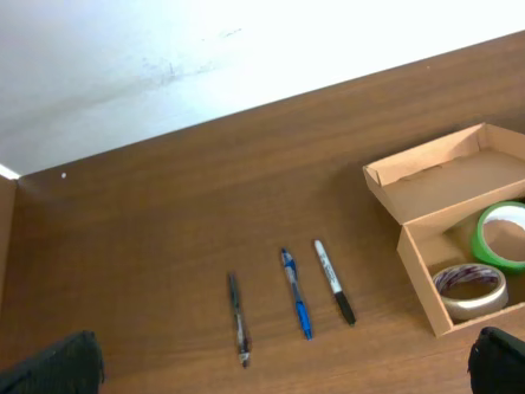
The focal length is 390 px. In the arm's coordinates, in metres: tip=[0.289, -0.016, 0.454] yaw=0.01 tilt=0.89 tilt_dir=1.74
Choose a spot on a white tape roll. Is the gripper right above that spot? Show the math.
White tape roll: at (465, 309)
Spot straight below the gripper: (356, 378)
Offset right in the picture ≈ 0.133 m
Offset up in the picture ≈ 0.075 m
Picture right, in the arm's axes = (cos(yaw), sin(yaw)) = (cos(0.01), sin(0.01)) = (1.000, 0.010)
Picture up, in the arm's axes = (-sin(yaw), cos(yaw)) = (-0.010, 1.000)
Move = offset right · picture right + offset up · picture up = 0.133 · (1.000, 0.010) + 0.075 · (-0.010, 1.000) = (0.132, 0.076) m
Target = tip + move = (0.289, -0.016) + (0.132, 0.076) = (0.421, 0.060) m
Distance to move = √(0.132² + 0.076²) = 0.152 m
Lined up (within 0.02 m)? 0.152 ≥ 0.02, so no
